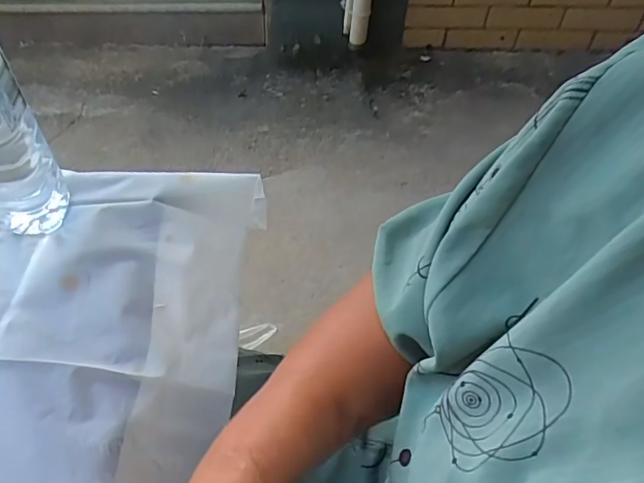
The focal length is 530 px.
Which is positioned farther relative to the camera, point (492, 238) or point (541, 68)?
point (541, 68)

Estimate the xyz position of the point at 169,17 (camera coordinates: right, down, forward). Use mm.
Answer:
(-472, -684, 1589)

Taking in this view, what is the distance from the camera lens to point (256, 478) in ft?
0.805

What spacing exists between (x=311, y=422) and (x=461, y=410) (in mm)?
76

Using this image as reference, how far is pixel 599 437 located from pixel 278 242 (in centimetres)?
91.5

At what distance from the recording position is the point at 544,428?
21.8cm

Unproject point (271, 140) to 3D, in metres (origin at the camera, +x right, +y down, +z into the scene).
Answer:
(-0.136, -0.261, 1.370)

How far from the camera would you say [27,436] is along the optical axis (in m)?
0.311

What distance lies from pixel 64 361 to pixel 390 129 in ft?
3.764

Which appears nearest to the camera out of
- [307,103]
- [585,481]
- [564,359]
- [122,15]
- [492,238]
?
[585,481]

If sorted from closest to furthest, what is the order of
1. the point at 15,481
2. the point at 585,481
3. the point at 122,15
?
the point at 585,481, the point at 15,481, the point at 122,15

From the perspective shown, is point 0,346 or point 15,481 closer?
point 15,481

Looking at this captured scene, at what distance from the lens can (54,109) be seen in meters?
1.424

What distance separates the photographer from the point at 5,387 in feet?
1.074

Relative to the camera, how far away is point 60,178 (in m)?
0.441

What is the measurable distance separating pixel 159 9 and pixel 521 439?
1660 millimetres

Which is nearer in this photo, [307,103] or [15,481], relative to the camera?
[15,481]

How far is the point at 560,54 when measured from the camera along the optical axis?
1527mm

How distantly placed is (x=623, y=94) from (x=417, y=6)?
4.599 ft

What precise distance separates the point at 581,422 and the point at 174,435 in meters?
0.240

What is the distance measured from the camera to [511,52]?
153.8 cm

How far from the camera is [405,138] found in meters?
1.362

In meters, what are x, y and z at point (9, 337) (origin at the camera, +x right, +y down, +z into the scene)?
(-0.226, 0.069, 0.351)
